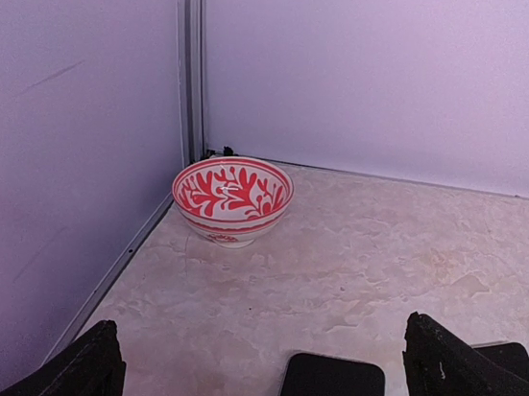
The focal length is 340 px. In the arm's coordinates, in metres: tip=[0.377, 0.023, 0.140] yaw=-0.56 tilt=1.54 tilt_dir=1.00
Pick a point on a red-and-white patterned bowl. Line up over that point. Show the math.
Red-and-white patterned bowl: at (232, 198)
Where the gripper would land: below the picture
Offset right in the picture ≈ -0.022 m
Offset up in the picture ≈ 0.252 m
Picture right, in the arm's axes = (cos(yaw), sin(yaw)) = (cos(-0.56), sin(-0.56)) = (0.847, -0.531)
Picture up, in the arm's axes = (-sin(yaw), cos(yaw)) = (0.531, 0.847)
Move = offset right × picture right + offset up × picture up = -0.022 × (0.847, -0.531) + 0.252 × (0.531, 0.847) = (0.115, 0.225) m
Target = tip + move = (0.377, 0.023) + (0.115, 0.225) = (0.492, 0.248) m
Length of the move = √(0.115² + 0.225²) = 0.253 m
Lined up before the move (within 0.02 m)? 0.253 ≥ 0.02, so no
